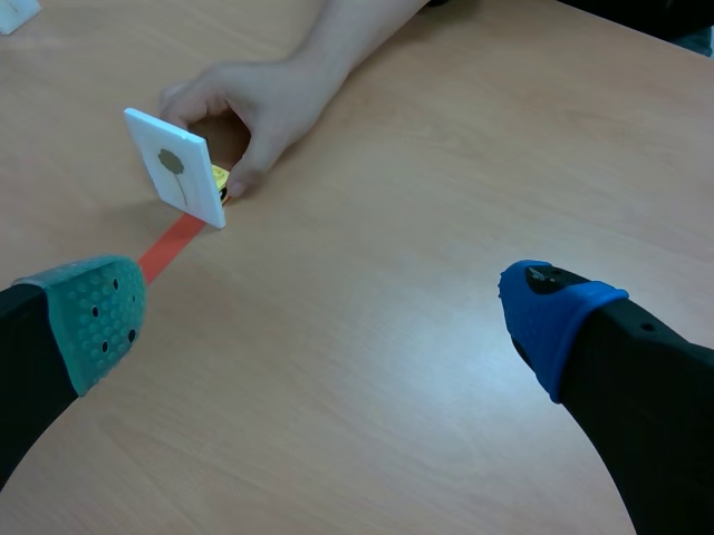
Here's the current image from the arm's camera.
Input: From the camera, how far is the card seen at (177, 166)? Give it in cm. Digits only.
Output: 29
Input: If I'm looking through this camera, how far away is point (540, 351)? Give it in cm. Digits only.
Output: 10
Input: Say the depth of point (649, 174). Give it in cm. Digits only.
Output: 39
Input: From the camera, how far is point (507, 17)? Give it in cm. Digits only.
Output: 49
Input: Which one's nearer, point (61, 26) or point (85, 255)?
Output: point (85, 255)
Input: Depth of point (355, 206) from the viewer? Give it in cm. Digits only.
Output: 35
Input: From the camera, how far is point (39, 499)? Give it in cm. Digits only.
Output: 24
